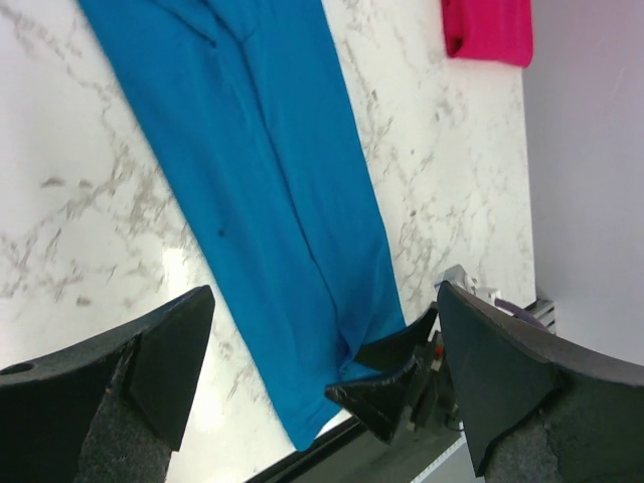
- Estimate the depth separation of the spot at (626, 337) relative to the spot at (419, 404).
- 15.0 inches
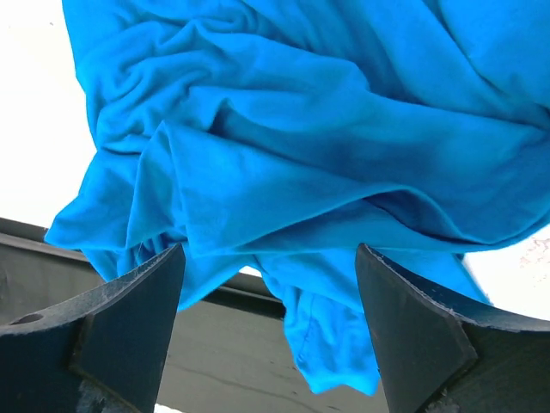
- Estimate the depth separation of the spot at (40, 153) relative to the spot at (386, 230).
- 3.3 inches
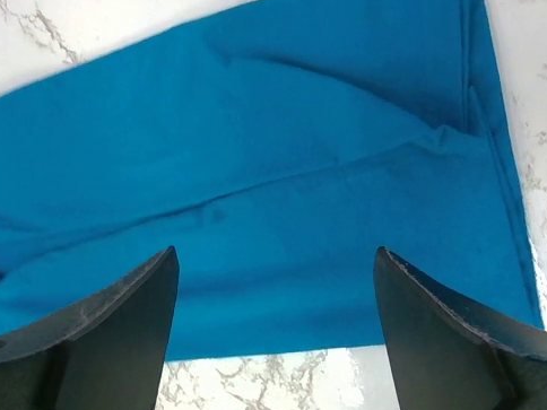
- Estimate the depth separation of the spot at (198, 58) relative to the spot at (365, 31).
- 1.7 inches
